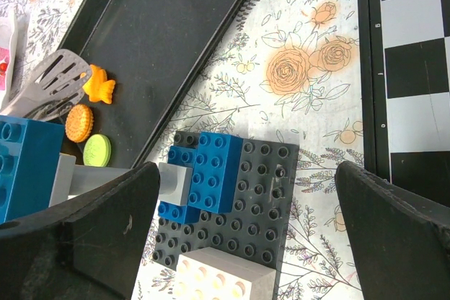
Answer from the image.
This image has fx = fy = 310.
In an unaltered print of this photo, which half, right or left, should you tell a friend to check for the orange cookie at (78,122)?
Options: left | right
left
Is a rightward sweep from the image centre the one that risks meeting the orange cookie?
Options: yes | no
no
